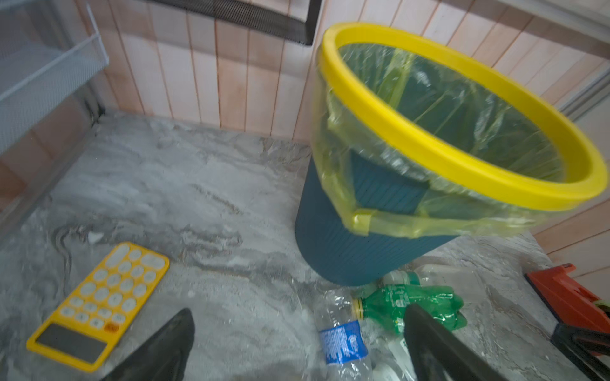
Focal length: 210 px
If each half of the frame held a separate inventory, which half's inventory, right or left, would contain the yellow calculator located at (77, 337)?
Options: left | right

left

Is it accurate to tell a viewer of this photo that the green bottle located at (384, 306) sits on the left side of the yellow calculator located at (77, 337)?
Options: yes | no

no

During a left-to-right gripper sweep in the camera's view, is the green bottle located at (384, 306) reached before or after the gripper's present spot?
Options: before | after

after

